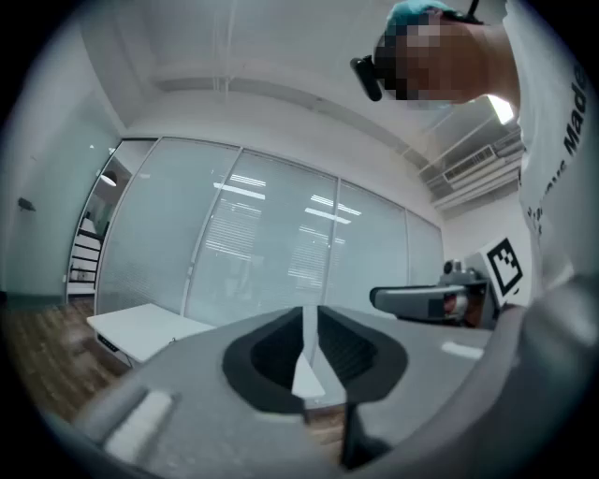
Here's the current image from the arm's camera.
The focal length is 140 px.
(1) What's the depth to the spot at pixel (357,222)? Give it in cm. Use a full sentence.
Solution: In camera coordinates, the spot at pixel (357,222) has a depth of 159.6 cm.
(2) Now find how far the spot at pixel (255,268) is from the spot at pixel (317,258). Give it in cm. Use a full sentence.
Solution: In the real scene, the spot at pixel (317,258) and the spot at pixel (255,268) are separated by 58.5 cm, point to point.
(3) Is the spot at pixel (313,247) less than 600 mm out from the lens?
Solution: no
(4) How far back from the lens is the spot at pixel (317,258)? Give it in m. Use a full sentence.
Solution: The spot at pixel (317,258) sits 1.360 m from the camera.
